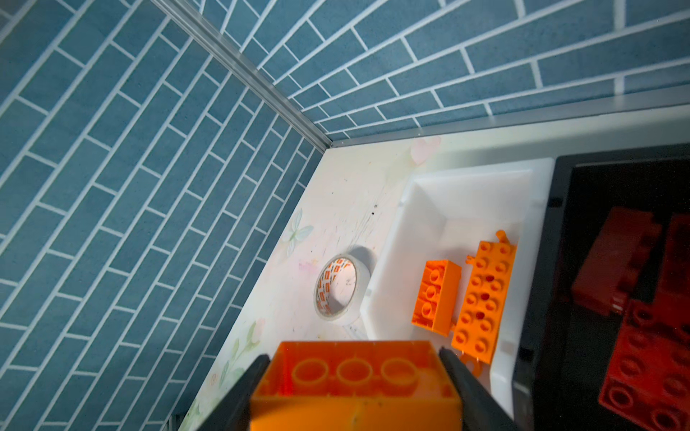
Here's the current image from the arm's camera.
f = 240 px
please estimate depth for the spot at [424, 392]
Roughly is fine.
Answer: roughly 71 mm
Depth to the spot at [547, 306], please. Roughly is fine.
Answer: roughly 135 mm
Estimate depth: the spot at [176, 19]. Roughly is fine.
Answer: roughly 451 mm
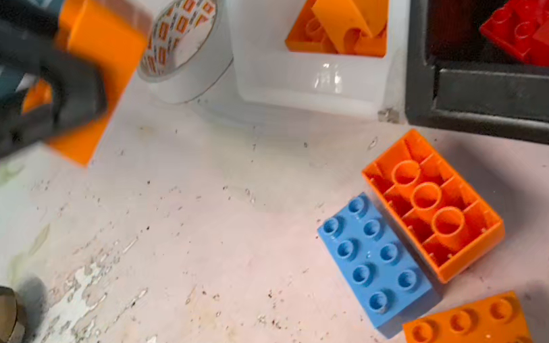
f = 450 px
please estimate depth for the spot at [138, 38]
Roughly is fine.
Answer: roughly 150 mm
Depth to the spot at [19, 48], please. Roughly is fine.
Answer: roughly 137 mm
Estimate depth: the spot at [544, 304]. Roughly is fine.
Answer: roughly 187 mm
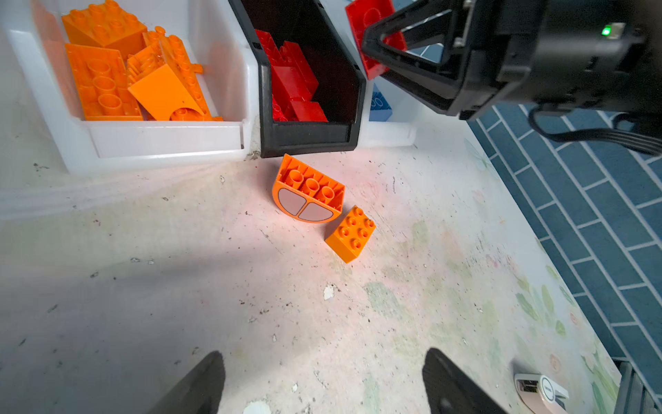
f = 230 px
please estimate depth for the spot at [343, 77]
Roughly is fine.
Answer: roughly 254 mm
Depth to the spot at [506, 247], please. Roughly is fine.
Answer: roughly 417 mm
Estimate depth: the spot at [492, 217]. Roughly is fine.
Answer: roughly 438 mm
